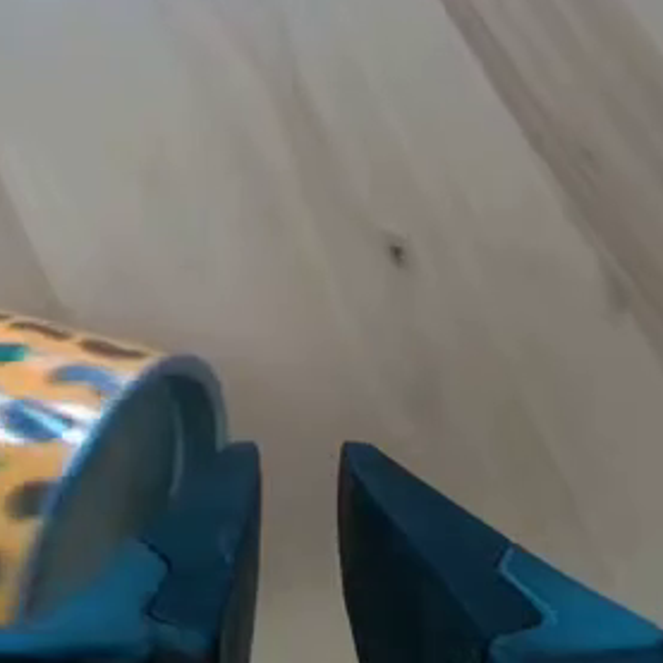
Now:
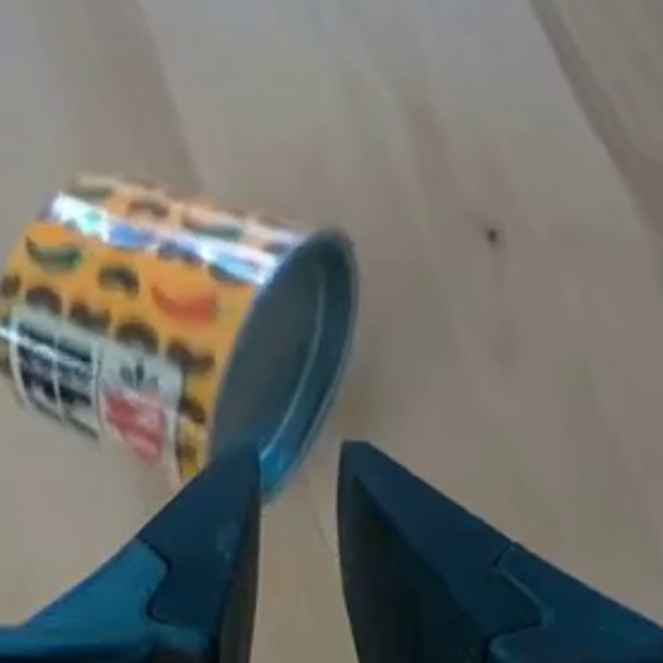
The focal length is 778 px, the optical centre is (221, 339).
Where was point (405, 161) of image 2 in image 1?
[282, 166]
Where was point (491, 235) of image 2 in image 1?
[397, 252]
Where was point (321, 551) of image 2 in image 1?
out of view
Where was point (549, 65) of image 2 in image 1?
[445, 38]
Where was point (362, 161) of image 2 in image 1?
[228, 169]
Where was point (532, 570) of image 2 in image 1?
on the gripper
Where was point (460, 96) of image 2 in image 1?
[342, 81]
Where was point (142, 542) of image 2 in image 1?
on the gripper
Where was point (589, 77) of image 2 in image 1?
[496, 50]
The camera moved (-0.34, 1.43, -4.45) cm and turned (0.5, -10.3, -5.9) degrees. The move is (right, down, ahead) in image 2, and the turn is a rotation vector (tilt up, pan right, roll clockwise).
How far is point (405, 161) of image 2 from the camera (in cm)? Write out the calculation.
Same point in image 1: (282, 166)
Lens distortion: small
Corrected for the turn = (282, 166) rotated by (-0.5, 10.3, 5.9) degrees = (444, 182)
Shift in x = 444 − 405 = 39 px
Pixels from centre = 444 − 221 = 223 px
Depth = (focal length × move right − pixels from centre × move ahead) ÷ shift = (778 × (-0.34) − 223 × (-4.45)) ÷ 39 = (-264.52 − (-992.35)) ÷ 39 = 727.83 ÷ 39 = 18.7 cm
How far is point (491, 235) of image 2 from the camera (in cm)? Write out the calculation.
Same point in image 1: (397, 252)
Lens distortion: small
Corrected for the turn = (397, 252) rotated by (-0.5, 10.3, 5.9) degrees = (560, 281)
Shift in x = 560 − 491 = 69 px
Pixels from centre = 560 − 221 = 339 px
Depth = (focal length × move right − pixels from centre × move ahead) ÷ shift = (778 × (-0.34) − 339 × (-4.45)) ÷ 69 = (-264.52 − (-1508.55)) ÷ 69 = 1244.03 ÷ 69 = 18.0 cm
